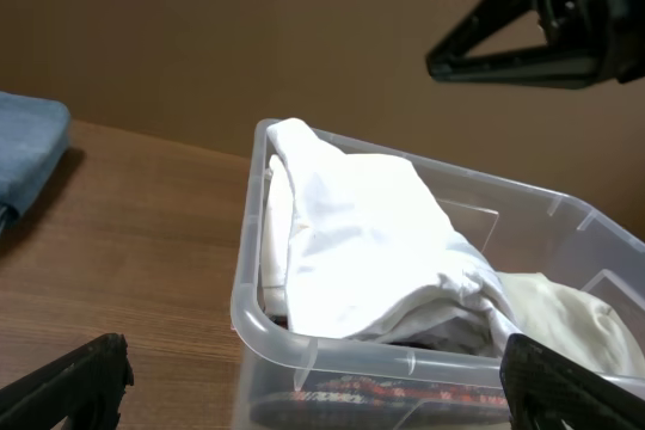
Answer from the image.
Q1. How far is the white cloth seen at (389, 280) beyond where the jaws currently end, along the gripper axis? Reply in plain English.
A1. The along-axis distance from the fingertips to the white cloth seen at (389, 280) works out to 4.2 in.

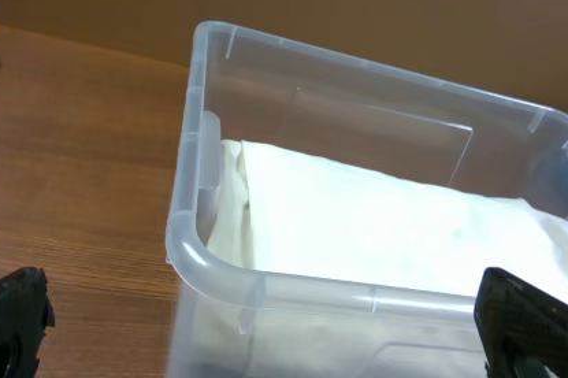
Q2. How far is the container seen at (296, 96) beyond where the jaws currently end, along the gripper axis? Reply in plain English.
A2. The along-axis distance from the fingertips to the container works out to 12.1 in.

